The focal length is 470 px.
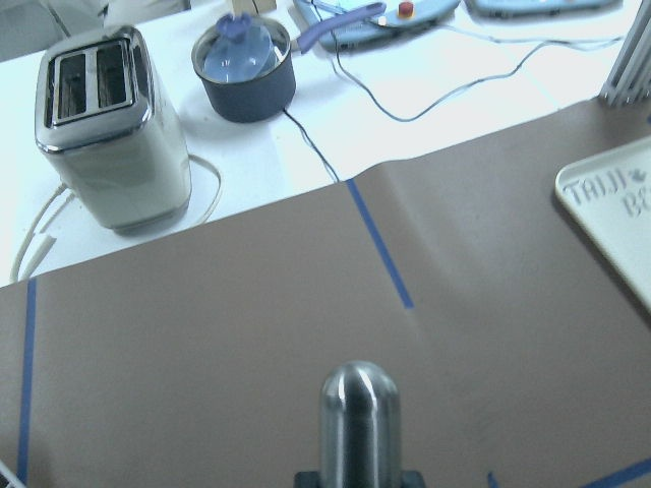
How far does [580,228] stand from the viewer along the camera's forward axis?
1.774 ft

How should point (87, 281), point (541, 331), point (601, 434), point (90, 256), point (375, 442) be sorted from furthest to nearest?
point (90, 256)
point (87, 281)
point (541, 331)
point (601, 434)
point (375, 442)

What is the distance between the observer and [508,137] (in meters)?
0.644

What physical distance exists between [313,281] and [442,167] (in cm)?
22.5

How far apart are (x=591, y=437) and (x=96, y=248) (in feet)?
1.948

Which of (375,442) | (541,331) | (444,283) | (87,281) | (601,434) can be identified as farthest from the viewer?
(87,281)

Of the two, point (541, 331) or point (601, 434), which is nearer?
point (601, 434)

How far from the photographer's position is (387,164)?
1.963 ft

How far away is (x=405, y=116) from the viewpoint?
0.717 metres

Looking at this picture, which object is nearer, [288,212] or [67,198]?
[288,212]

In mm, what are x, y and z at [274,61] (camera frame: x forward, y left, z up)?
(708, 77, 277)

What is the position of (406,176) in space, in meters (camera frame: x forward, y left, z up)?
(0.590, -0.100, 0.088)

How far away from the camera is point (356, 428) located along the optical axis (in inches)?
5.05

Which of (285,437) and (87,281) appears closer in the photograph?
(285,437)

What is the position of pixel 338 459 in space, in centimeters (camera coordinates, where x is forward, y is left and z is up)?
(12.9, -0.3, -5.8)

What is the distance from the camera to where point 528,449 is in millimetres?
425

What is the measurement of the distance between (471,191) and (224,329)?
0.336 m

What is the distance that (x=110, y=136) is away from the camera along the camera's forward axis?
0.522 meters

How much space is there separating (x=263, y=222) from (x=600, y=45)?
0.632 m

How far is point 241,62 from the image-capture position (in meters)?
0.696

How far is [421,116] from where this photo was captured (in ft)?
2.348

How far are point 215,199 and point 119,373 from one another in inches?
10.08

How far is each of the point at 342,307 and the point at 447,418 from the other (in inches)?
6.21
